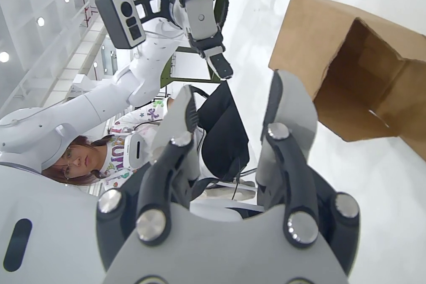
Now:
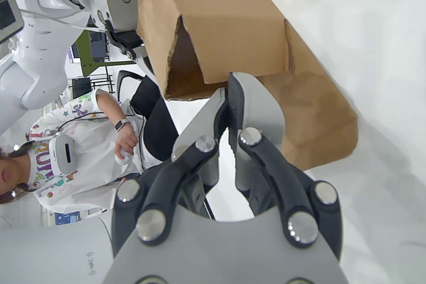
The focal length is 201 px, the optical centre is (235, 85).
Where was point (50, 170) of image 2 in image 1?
[121, 162]
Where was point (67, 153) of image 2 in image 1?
[138, 150]
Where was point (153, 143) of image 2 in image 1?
[210, 154]
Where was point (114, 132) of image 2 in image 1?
hidden
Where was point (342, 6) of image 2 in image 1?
out of view
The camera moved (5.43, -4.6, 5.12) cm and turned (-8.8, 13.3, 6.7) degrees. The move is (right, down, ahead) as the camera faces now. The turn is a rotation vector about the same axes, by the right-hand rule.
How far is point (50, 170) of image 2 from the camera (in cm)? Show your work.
In image 1: (121, 162)
Lens distortion: too large to triangulate
Depth by eye ≈ 71.3 cm
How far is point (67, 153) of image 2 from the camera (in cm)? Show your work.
In image 1: (138, 150)
Lens distortion: too large to triangulate
Depth by eye ≈ 73.9 cm
